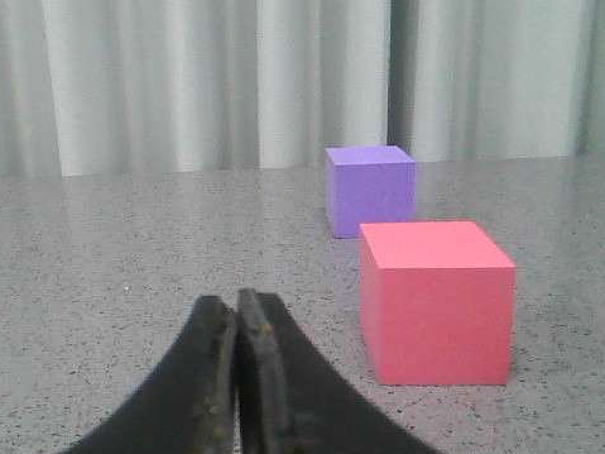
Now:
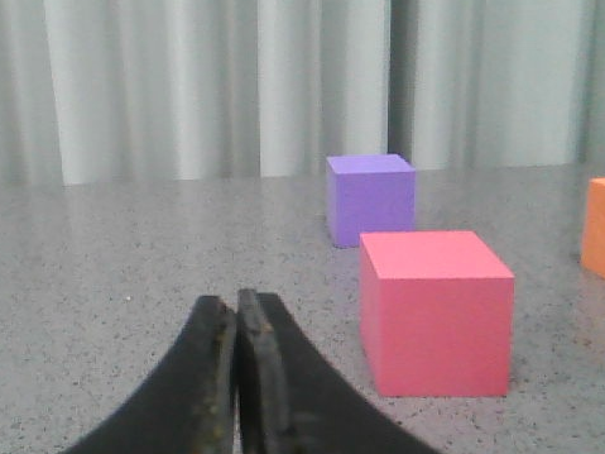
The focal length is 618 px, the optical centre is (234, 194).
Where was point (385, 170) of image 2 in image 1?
[385, 161]
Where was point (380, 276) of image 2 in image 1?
[380, 266]
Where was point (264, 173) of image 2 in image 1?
[263, 166]
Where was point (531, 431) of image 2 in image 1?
[531, 420]
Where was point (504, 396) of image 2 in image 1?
[504, 385]
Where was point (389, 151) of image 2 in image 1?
[389, 142]
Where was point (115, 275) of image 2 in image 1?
[113, 265]
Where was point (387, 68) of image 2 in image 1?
[386, 60]
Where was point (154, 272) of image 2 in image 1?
[152, 262]
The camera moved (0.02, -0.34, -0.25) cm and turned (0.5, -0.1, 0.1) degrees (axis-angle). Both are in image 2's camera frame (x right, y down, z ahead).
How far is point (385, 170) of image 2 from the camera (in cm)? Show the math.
Match in image 1: (385, 161)
Lens distortion: small
Corrected for the turn = (385, 161) rotated by (-0.5, 0.1, -0.1) degrees = (386, 166)
Parallax in y = 166 - 170 = -4 px, too small to triangulate
Depth by eye ≈ 47.3 cm
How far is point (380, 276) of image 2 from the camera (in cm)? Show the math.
Match in image 1: (380, 266)
Lens distortion: small
Corrected for the turn = (380, 266) rotated by (-0.5, 0.1, -0.1) degrees = (381, 271)
Parallax in y = 271 - 276 = -5 px, too small to triangulate
Depth by eye ≈ 28.4 cm
